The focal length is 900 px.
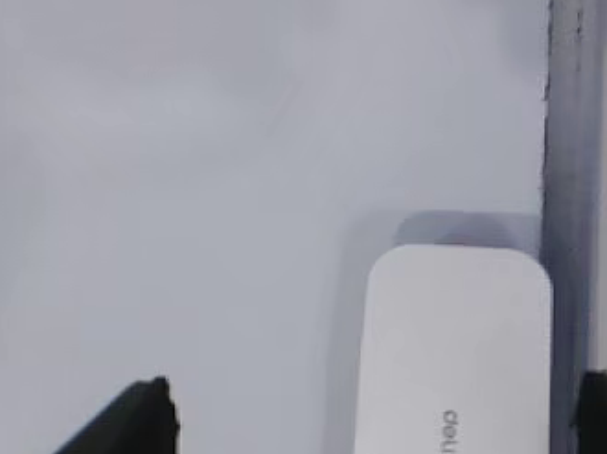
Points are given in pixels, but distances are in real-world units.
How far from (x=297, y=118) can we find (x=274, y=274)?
6.3cm

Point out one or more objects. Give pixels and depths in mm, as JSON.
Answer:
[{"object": "eraser", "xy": [449, 453], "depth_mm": 278}]

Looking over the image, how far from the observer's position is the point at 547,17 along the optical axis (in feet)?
1.110

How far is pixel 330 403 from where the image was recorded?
324 mm

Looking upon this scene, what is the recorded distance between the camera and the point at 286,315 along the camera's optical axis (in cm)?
33.5

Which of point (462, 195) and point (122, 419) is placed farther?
point (462, 195)

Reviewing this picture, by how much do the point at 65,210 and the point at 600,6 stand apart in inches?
8.76

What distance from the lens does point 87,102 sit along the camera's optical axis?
1.238 ft

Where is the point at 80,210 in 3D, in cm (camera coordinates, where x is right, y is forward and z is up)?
(-8.7, 36.5, 0.6)

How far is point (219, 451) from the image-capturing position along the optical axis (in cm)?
32.8

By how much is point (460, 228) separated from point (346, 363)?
0.211ft

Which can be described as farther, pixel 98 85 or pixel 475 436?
pixel 98 85

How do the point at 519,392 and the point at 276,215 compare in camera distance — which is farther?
the point at 276,215

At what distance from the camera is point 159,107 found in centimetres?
37.0

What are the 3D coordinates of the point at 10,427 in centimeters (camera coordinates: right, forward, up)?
(-10.8, 34.7, -7.5)

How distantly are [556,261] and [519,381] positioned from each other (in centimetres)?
5.2

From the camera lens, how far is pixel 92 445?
0.325ft

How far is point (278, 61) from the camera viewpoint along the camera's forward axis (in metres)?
0.363
